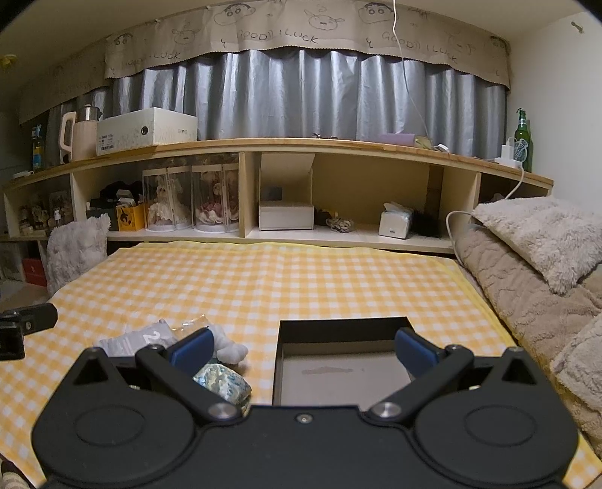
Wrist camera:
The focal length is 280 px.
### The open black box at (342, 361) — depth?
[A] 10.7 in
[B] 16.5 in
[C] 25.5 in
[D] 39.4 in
[B] 16.5 in

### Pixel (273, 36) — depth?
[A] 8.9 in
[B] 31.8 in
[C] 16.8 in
[B] 31.8 in

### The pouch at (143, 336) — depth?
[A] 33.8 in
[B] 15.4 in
[B] 15.4 in

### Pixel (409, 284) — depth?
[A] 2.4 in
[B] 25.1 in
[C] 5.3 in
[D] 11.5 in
[B] 25.1 in

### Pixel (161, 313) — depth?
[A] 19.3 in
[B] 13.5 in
[A] 19.3 in

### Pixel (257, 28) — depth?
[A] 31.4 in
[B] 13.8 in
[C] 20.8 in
[A] 31.4 in

